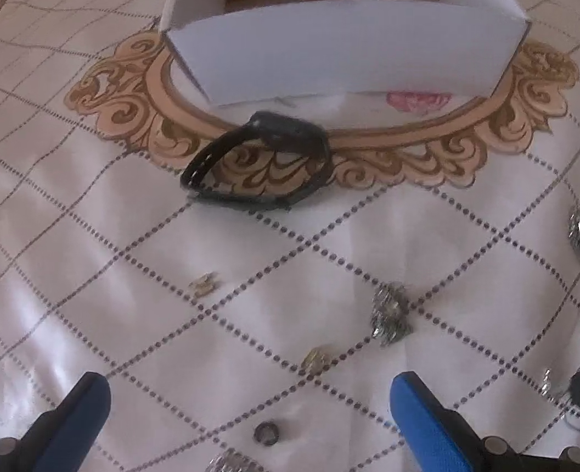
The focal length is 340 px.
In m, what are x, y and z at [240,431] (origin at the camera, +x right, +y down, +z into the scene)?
(-0.024, 0.100, 0.151)

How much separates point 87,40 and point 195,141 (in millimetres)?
178

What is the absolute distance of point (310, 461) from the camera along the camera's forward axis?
0.470 feet

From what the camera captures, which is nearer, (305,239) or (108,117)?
(305,239)

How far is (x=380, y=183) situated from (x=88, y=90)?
8.85 inches

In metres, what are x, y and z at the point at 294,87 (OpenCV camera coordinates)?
(0.005, -0.083, 0.175)

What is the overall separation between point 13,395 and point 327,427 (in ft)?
0.719

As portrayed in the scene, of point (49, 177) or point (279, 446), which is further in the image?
point (49, 177)

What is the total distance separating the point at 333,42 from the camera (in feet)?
0.452

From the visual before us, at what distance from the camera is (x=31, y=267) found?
0.602 ft

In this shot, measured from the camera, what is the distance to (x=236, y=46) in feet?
0.466

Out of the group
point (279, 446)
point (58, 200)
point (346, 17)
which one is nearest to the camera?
point (346, 17)

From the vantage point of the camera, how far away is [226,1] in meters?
0.210

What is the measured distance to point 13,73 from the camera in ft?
0.747

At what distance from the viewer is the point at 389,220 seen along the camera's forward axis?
6.52 inches

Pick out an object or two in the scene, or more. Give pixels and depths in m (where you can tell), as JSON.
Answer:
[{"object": "dark ring", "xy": [268, 434]}, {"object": "black watch band", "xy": [258, 165]}, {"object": "open white cardboard box", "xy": [345, 50], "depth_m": 0.143}]

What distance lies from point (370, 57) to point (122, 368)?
214 millimetres

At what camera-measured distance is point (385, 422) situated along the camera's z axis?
0.473 feet
